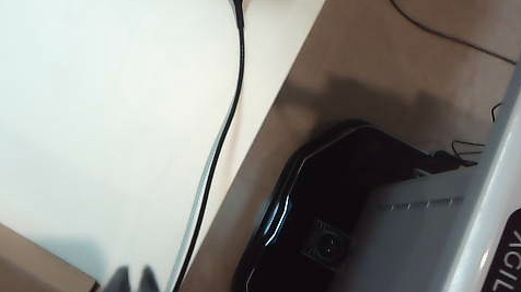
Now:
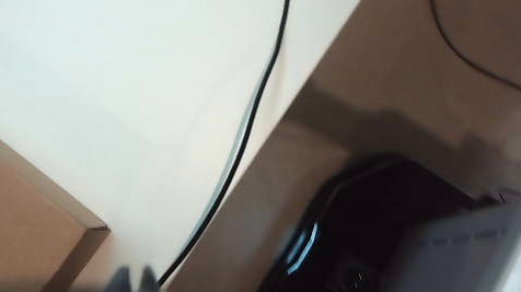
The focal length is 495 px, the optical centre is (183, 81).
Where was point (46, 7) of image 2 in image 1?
[9, 73]
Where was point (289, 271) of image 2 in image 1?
[267, 244]
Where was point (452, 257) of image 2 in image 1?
[412, 224]
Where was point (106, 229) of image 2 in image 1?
[96, 285]
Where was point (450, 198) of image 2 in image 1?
[408, 158]
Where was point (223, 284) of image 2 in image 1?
[208, 262]
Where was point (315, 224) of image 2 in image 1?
[287, 196]
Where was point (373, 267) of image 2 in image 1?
[344, 231]
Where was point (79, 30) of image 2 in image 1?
[44, 92]
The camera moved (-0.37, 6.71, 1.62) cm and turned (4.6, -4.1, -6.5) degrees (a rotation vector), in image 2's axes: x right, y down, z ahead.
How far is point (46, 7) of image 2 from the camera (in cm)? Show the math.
Match in image 1: (9, 73)
Lens distortion: small
Corrected for the turn = (9, 73) rotated by (-4.6, 4.1, 6.5) degrees = (48, 95)
Disparity in y = 95 − 7 = 88 px
Pixels from centre = 95 − 81 = 14 px
Depth = (focal length × move down − pixels from centre × move ahead) ÷ disparity = (495 × 6.71 − 14 × 1.62) ÷ 88 = (3321.45 − 22.68) ÷ 88 = 3298.77 ÷ 88 = 37.5 cm
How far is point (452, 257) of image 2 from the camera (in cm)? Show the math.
Match in image 1: (412, 224)
Lens distortion: small
Corrected for the turn = (412, 224) rotated by (-4.6, 4.1, 6.5) degrees = (443, 303)
Disparity in y = 303 − 257 = 46 px
Pixels from centre = 303 − 81 = 222 px
Depth = (focal length × move down − pixels from centre × move ahead) ÷ disparity = (495 × 6.71 − 222 × 1.62) ÷ 46 = (3321.45 − 359.64) ÷ 46 = 2961.81 ÷ 46 = 64.4 cm
